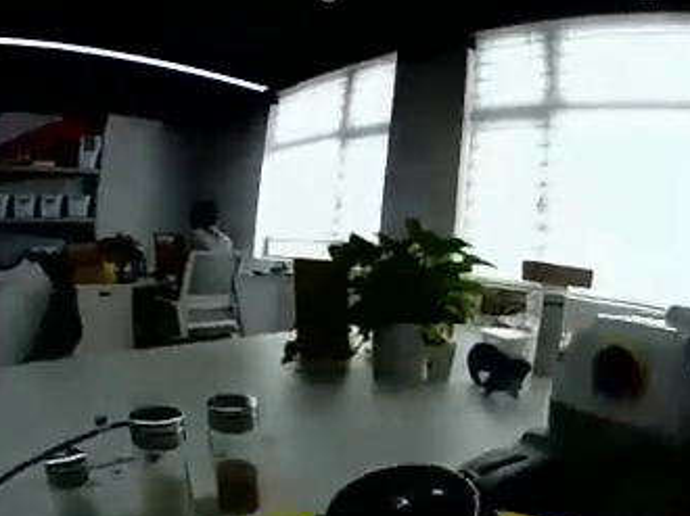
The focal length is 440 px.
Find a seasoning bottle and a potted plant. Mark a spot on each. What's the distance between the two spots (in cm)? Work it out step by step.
Seasoning bottle: pixel (233, 412), depth ≈ 40.8 cm
Potted plant: pixel (412, 287), depth ≈ 97.9 cm
Offset across the image ≈ 24.9 cm
Depth offset = 97.9 - 40.8 = 57.1 cm
Straight-line distance = sqrt(offset across the image^2 + depth offset^2) = sqrt(24.9^2 + 57.1^2) = 62.3 cm
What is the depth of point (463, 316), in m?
1.04
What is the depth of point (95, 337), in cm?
227.9
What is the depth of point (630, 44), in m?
2.01
